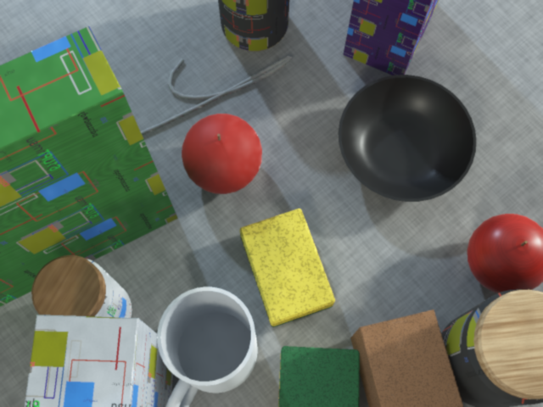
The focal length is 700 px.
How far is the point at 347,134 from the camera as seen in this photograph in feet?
2.317

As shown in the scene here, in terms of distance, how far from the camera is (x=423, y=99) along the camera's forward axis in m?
0.724

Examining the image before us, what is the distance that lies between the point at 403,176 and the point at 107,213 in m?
0.298

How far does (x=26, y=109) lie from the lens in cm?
43.6

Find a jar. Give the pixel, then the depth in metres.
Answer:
(78, 290), 0.561 metres

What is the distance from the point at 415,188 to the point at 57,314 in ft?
1.180

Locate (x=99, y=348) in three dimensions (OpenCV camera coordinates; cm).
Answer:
(-11.5, 9.7, 47.2)

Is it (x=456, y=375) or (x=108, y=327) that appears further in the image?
(x=456, y=375)

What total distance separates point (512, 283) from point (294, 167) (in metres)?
0.238

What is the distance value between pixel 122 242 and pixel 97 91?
0.268m

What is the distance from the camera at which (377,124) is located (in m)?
0.730

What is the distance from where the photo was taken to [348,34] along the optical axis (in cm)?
71.8

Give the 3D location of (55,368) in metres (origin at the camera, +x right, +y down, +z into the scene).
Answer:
(-0.144, 0.110, 0.467)

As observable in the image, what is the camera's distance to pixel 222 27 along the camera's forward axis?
0.752m

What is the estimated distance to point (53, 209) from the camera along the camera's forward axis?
54.1cm

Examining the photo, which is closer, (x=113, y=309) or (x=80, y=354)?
(x=80, y=354)

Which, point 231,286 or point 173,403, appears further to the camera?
point 231,286

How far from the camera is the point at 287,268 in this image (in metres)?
0.660
